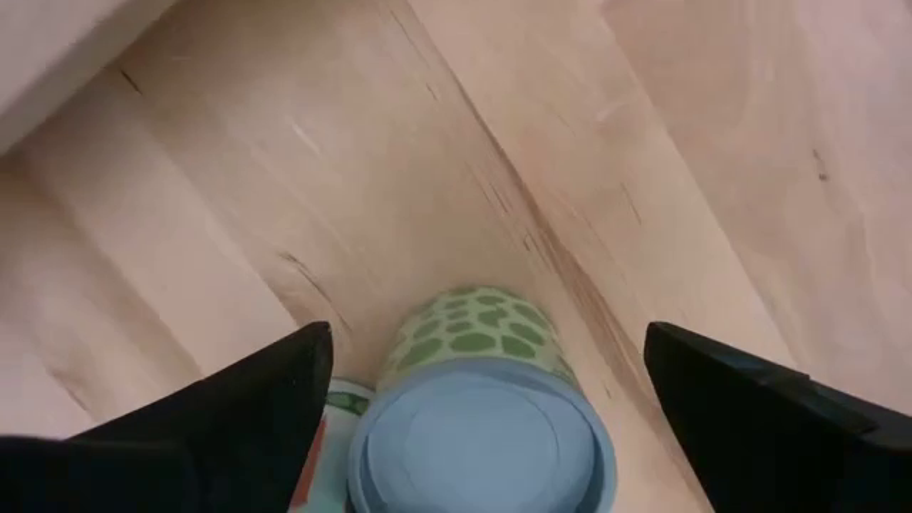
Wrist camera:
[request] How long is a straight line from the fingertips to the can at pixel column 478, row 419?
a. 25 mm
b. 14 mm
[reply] a.
